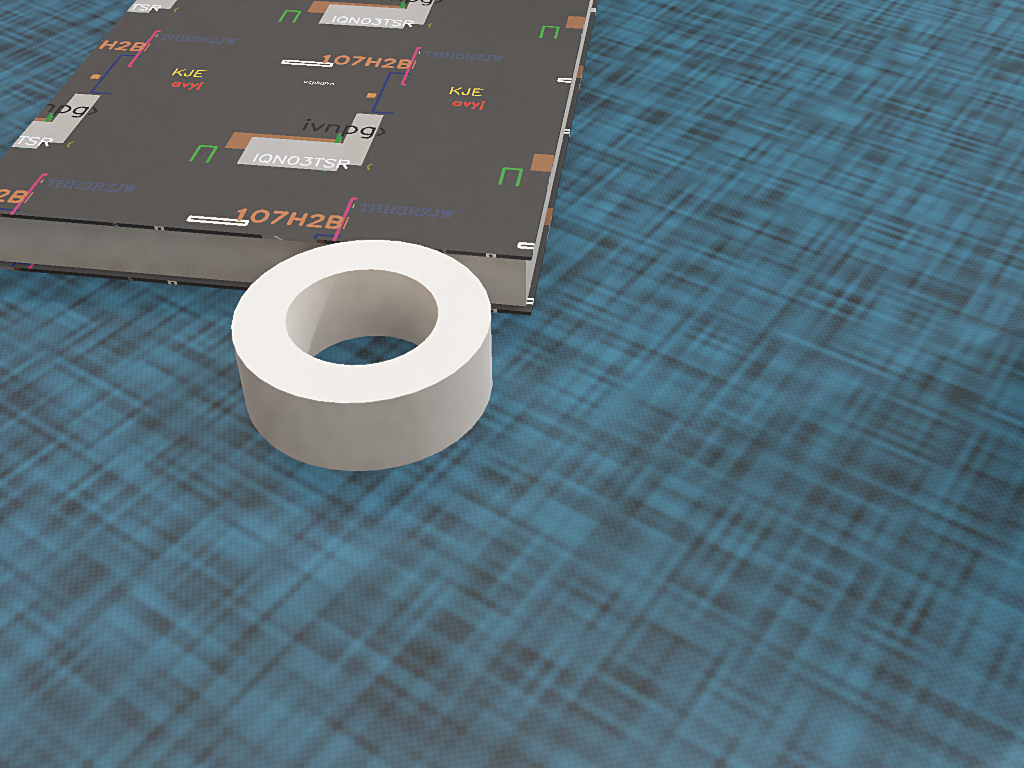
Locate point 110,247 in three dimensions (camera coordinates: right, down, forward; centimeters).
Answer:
(-9.6, -3.3, 29.2)

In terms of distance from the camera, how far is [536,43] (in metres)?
0.350

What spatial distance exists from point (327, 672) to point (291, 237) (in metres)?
0.109

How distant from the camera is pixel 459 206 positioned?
28.9 cm

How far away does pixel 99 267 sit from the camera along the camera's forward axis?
0.974ft

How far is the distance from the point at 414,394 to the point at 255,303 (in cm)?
4.5

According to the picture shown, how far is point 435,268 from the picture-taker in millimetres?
267

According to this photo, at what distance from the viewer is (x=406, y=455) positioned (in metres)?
0.247

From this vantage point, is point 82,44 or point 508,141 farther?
point 82,44

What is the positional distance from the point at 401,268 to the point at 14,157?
0.369 feet

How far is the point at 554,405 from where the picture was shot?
0.859 feet

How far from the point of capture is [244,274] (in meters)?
0.292

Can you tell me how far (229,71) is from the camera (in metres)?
0.339

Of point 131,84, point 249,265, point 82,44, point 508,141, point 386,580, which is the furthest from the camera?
point 82,44

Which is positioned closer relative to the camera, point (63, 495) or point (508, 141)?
point (63, 495)

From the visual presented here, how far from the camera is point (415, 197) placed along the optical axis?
29.1cm

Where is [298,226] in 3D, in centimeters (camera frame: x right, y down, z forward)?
(-5.0, -3.7, 28.3)

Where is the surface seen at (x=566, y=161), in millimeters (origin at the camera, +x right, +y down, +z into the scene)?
(15, -61, 335)

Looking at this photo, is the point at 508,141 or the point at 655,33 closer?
the point at 508,141

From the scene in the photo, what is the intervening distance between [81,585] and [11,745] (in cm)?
3.3

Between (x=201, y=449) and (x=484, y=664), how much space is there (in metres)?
0.080

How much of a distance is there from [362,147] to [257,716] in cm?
15.5

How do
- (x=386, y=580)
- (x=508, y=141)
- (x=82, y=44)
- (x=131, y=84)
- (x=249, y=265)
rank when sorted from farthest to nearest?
(x=82, y=44) → (x=131, y=84) → (x=508, y=141) → (x=249, y=265) → (x=386, y=580)
